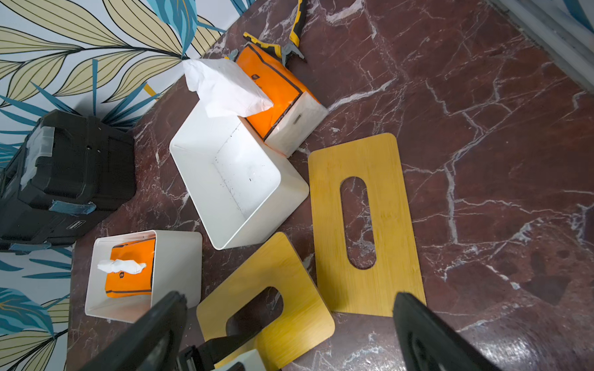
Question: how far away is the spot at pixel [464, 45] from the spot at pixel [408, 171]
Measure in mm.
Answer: Approximately 159 mm

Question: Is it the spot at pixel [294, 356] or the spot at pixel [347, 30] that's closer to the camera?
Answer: The spot at pixel [294, 356]

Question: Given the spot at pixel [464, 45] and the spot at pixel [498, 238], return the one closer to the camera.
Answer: The spot at pixel [498, 238]

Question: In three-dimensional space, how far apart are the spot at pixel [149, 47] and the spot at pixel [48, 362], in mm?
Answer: Approximately 842 mm

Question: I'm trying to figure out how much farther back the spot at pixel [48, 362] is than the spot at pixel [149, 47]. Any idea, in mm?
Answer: Approximately 95 mm

